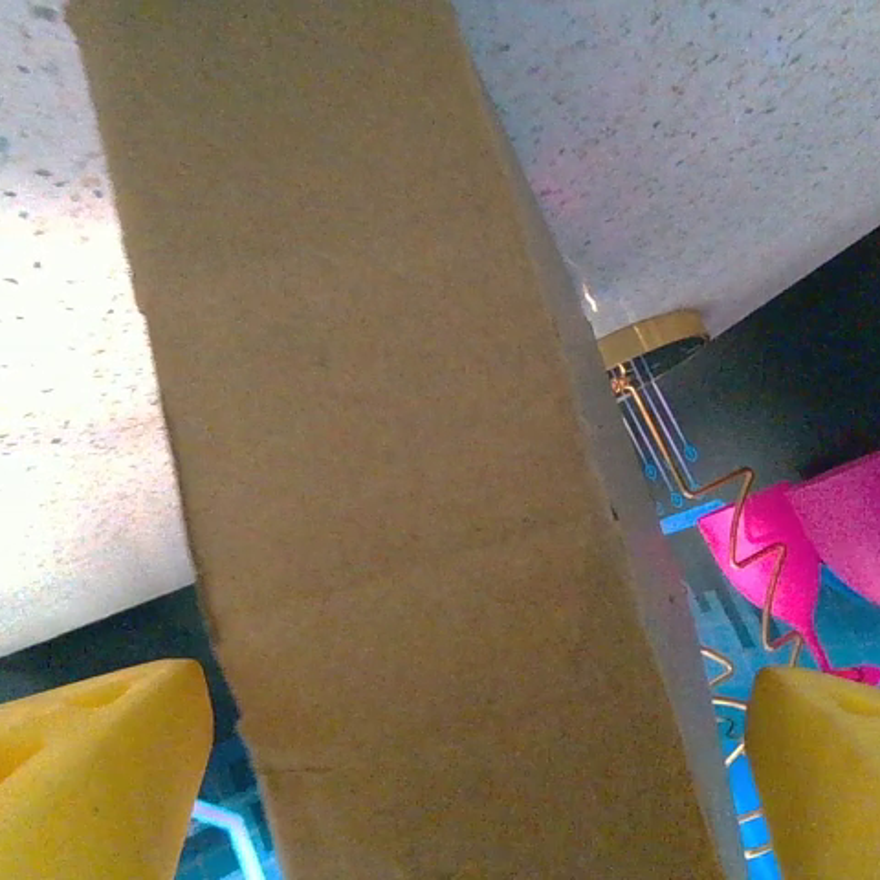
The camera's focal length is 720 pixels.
What move in the gripper's own frame would carry the fingertips to the cardboard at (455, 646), in cm?
Answer: Travel 0.2 cm left, 1.7 cm up and 0.8 cm back.
